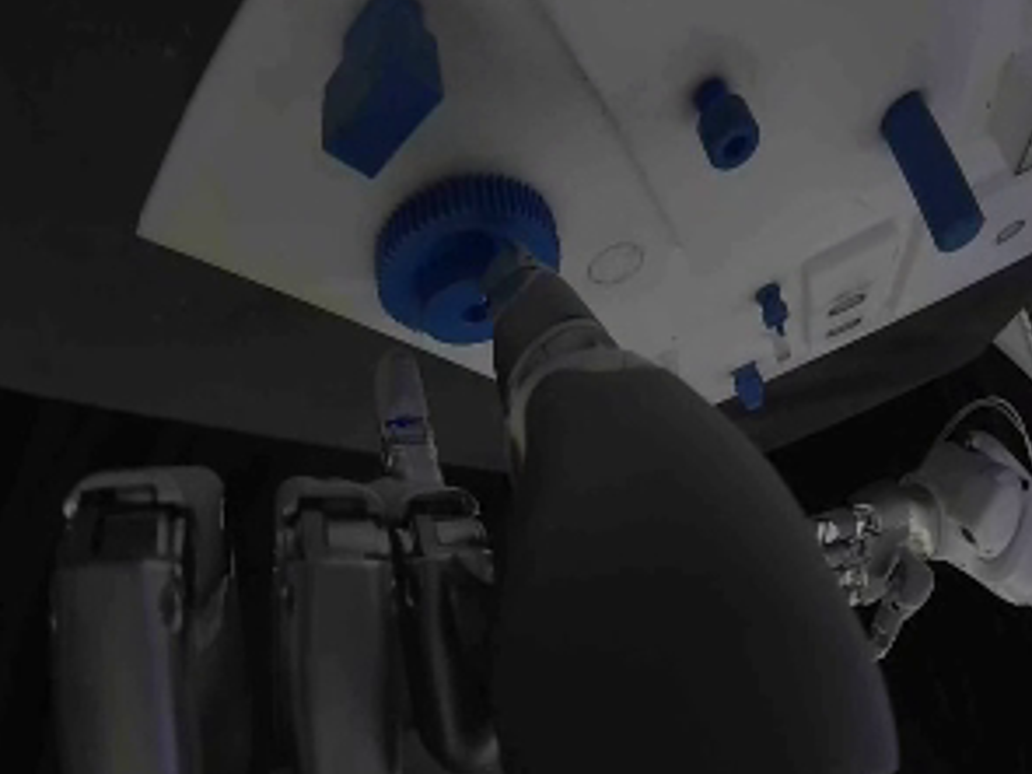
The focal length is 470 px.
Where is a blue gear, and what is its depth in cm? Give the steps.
Position in the image: (435, 250)
Edge pixels: (398, 321), (525, 186)
Span in the image = sqrt((525 - 398)**2 + (321 - 186)**2) = 185 px
True span ~ 5.4 cm
Distance = focal length * true span / span in the image = 470 * 5.4 / 185 = 13.7 cm
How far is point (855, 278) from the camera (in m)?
0.21
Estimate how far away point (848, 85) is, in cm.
9.4
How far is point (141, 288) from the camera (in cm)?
13.1
